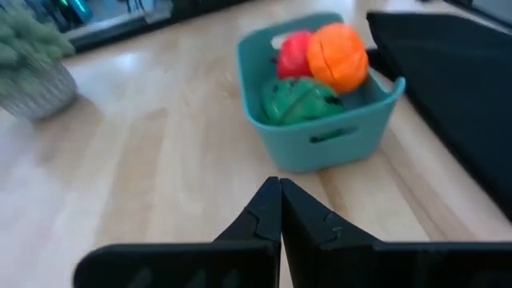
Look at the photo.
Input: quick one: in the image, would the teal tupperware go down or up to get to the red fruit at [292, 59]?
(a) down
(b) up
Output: b
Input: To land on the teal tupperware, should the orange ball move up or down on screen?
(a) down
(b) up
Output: a
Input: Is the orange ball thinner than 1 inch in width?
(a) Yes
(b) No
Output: b
